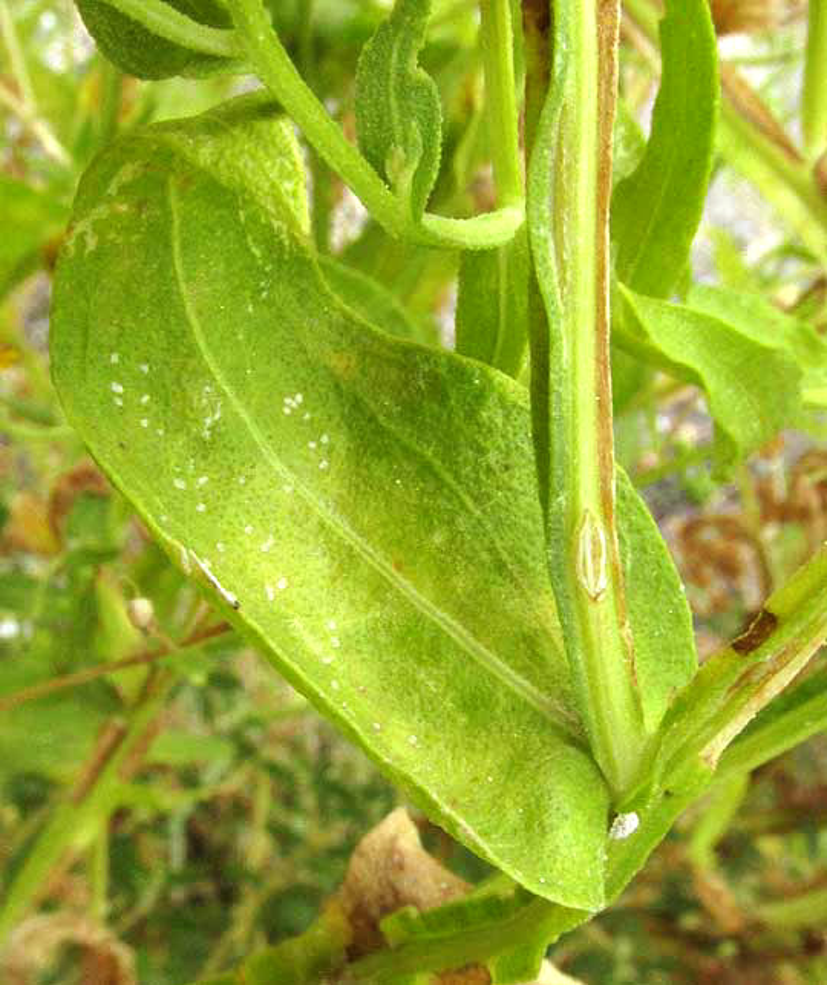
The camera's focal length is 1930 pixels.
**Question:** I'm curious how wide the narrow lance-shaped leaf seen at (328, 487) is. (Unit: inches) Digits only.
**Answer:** 1

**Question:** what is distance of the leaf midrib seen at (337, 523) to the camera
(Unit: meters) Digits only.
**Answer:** 0.14

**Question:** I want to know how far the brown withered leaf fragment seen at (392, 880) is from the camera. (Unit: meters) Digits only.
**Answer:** 0.16

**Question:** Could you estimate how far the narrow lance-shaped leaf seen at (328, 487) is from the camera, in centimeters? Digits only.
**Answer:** 14

